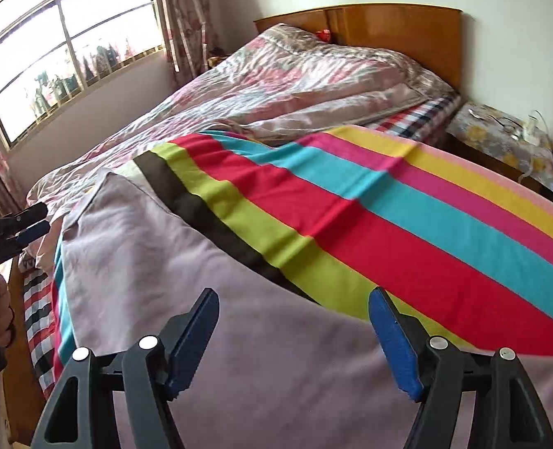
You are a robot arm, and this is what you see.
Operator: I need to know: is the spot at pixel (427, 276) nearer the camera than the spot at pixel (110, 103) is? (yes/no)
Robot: yes
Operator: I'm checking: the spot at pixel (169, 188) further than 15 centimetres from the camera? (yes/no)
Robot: yes
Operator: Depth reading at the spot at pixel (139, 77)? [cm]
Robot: Approximately 164.9 centimetres.
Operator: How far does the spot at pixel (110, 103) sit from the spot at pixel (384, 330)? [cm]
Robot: The distance is about 228.7 centimetres.
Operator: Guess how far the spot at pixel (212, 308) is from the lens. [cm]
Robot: About 10.5 centimetres from the camera.
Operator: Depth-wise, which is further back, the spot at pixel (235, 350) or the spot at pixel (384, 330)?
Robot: The spot at pixel (235, 350) sits farther back.
